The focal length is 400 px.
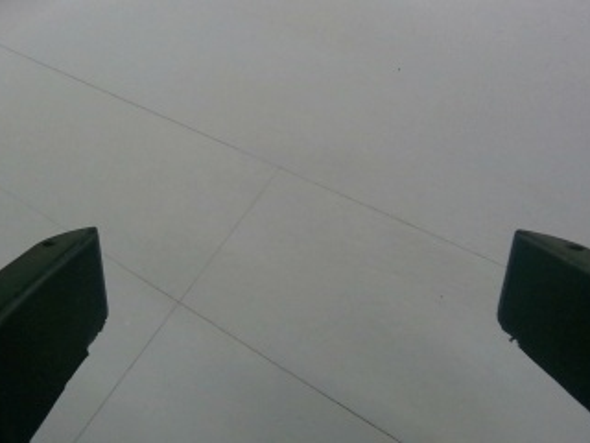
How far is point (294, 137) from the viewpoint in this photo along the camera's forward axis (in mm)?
240

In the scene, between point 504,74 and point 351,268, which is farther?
point 504,74

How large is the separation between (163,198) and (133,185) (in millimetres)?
21

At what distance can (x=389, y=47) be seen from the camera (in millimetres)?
280

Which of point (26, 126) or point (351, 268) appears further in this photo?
point (26, 126)

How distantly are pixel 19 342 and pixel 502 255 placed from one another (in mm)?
198

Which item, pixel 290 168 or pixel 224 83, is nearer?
pixel 290 168

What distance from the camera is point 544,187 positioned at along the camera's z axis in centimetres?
21.7

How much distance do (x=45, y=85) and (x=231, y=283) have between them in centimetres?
20.8

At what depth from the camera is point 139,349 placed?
0.18m

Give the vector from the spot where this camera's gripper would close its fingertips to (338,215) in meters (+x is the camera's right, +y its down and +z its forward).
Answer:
(0.022, -0.010, 0.099)

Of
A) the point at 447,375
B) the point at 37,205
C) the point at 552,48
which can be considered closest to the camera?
the point at 447,375

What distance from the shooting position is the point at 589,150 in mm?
229

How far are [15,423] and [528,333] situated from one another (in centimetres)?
9.7

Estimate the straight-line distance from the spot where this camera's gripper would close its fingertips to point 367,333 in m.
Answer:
0.09

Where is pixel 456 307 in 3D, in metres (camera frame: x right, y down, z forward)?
(0.072, 0.038, 0.185)

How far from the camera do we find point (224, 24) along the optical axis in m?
0.30

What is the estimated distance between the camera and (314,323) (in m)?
0.18

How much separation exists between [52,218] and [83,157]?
1.74 inches

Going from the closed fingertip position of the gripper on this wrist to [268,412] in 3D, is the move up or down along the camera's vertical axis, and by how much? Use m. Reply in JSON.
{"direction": "down", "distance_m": 0.072}

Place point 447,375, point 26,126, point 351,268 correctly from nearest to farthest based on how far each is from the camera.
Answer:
point 447,375 < point 351,268 < point 26,126

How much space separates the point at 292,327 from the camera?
182 millimetres

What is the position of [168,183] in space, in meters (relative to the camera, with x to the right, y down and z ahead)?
(-0.072, -0.022, 0.224)

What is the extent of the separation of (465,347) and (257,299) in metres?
0.09

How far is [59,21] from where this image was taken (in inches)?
12.16

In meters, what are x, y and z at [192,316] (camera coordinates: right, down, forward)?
(-0.048, 0.044, 0.184)

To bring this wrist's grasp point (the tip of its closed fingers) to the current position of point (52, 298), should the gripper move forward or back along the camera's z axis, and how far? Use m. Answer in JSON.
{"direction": "back", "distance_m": 0.044}
